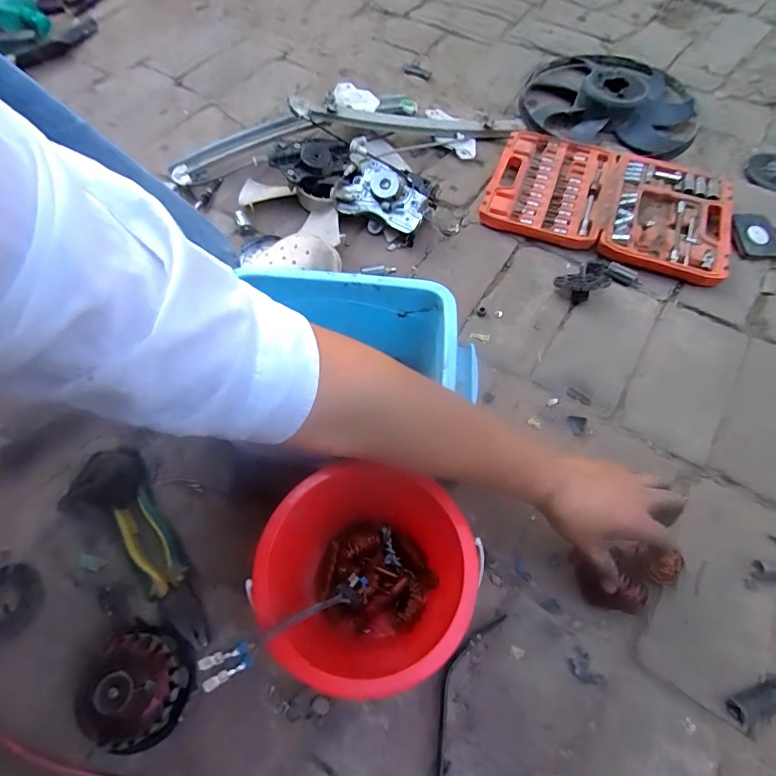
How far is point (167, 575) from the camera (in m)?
0.475
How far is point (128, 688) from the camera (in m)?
0.387
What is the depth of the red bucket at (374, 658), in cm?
42.4
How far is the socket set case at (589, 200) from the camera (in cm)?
74.6
